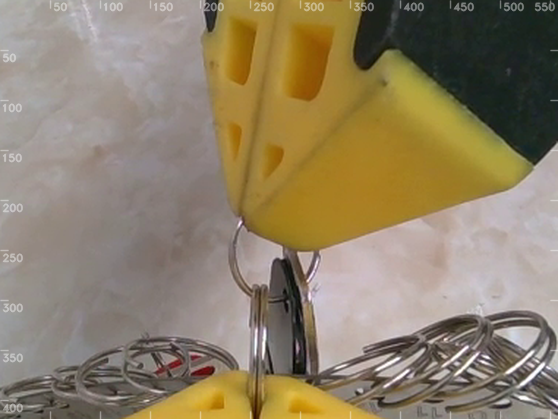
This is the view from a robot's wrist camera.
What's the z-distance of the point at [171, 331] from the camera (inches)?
approximately 9.9 inches
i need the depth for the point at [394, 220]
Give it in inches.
approximately 3.5 inches
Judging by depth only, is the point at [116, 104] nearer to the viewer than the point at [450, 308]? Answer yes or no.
no
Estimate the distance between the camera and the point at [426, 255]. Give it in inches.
approximately 10.8 inches
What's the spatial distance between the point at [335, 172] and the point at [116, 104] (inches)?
approximately 12.1 inches
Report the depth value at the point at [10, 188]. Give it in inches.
approximately 12.3 inches
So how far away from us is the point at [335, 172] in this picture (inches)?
approximately 3.1 inches
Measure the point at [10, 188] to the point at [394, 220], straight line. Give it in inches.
approximately 10.9 inches
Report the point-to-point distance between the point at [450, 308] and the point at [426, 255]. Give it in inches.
approximately 1.1 inches
